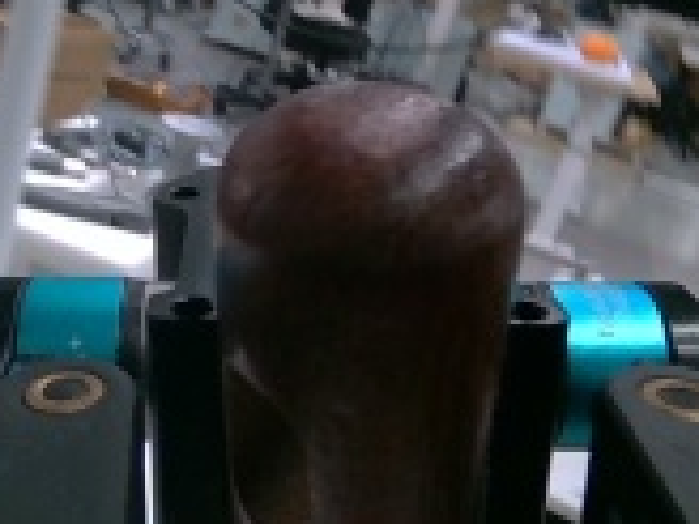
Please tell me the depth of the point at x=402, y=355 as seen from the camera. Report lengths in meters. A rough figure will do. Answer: Close to 0.07 m.
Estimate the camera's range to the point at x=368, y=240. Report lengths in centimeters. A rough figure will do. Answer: Its depth is about 7 cm.
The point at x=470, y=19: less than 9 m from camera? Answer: yep
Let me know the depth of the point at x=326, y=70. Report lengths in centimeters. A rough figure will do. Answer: Around 454 cm.
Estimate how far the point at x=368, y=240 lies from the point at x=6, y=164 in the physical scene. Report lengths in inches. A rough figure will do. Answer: Around 12 in, point to point.
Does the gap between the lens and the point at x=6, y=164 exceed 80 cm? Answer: nope
